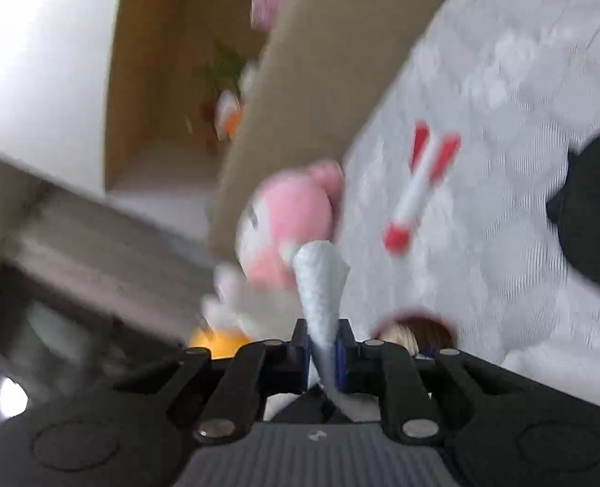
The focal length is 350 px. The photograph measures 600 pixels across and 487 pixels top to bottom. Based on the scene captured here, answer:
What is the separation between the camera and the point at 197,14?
3.530 feet

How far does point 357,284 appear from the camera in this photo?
0.55 meters

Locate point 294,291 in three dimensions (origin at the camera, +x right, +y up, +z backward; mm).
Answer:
(-11, -91, -662)

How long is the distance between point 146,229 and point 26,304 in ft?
3.25

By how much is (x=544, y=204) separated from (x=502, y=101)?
6.16 inches

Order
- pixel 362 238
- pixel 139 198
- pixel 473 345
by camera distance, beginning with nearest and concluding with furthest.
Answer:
1. pixel 473 345
2. pixel 362 238
3. pixel 139 198

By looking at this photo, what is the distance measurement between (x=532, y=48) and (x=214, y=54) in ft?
3.89

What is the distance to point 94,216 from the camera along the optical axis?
2028 mm

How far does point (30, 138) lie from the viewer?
1.17m

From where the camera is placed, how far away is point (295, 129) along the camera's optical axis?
0.92 m

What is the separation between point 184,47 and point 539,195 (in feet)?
4.53

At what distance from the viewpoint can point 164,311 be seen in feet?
6.44

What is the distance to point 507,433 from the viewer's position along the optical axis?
0.155ft

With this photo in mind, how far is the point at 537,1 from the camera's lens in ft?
0.86

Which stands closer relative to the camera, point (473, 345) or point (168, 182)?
point (473, 345)

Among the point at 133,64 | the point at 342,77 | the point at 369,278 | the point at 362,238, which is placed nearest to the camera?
the point at 369,278

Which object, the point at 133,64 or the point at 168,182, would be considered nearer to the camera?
the point at 133,64

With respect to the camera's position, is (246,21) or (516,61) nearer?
(516,61)

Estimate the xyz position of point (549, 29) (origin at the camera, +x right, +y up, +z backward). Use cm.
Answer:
(25.8, 22.9, -24.0)

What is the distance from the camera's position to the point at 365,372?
0.09 m

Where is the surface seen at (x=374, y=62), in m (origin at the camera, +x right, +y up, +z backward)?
(0.173, 0.434, -0.736)

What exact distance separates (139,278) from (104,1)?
1630 mm

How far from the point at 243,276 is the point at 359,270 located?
0.21 metres
